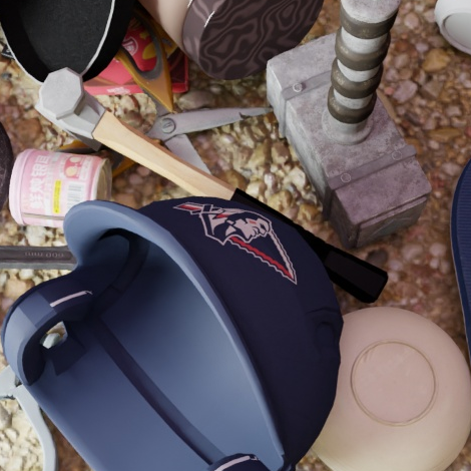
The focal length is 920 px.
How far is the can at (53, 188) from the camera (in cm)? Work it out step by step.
Endpoints: (8, 188), (110, 188)
True size ~ 8.9 cm
Size in pixels = 110 - 8 = 102 px
Distance = focal length * true size / size in pixels = 920 * 8.9 / 102 = 80.3 cm
